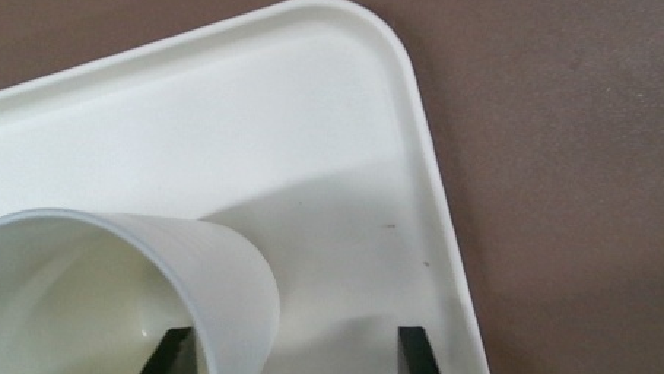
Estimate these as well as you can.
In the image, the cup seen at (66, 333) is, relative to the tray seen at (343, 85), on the left.
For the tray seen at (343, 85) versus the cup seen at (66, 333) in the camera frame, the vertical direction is up.
